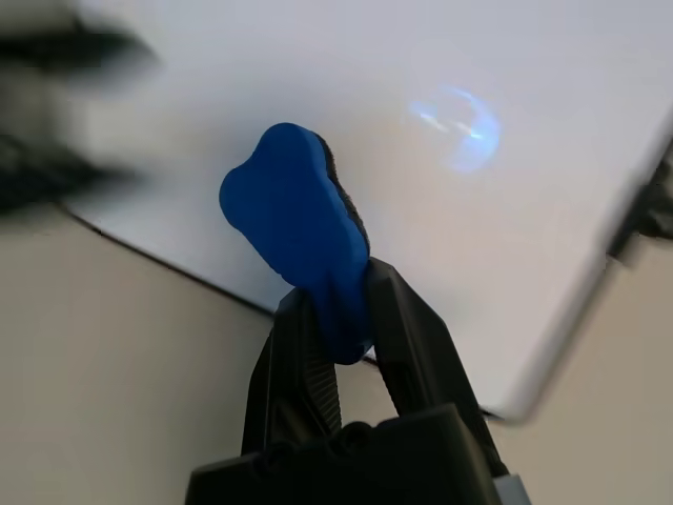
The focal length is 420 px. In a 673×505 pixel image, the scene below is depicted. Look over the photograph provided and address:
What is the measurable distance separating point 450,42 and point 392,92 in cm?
3.5

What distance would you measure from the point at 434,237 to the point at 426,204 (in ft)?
0.055

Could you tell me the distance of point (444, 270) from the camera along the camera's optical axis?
0.683 feet

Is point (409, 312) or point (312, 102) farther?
point (312, 102)

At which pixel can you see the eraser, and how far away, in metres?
(300, 233), 0.122 metres

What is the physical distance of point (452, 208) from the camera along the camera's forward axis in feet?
0.669

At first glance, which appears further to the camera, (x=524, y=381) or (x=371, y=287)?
(x=524, y=381)

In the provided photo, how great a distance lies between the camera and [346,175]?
8.19 inches

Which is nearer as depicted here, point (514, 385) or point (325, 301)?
point (325, 301)

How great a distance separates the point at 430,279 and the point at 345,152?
0.077m

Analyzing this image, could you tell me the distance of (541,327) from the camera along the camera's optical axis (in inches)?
8.16

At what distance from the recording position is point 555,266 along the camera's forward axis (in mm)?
203

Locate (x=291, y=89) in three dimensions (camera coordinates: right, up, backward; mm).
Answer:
(-20, 83, -211)

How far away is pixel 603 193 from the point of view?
0.645 feet

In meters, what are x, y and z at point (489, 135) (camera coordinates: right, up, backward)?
(0.076, 0.056, -0.198)

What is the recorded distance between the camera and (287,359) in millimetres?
99

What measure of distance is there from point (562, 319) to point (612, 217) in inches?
2.17

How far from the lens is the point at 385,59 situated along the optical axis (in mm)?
200
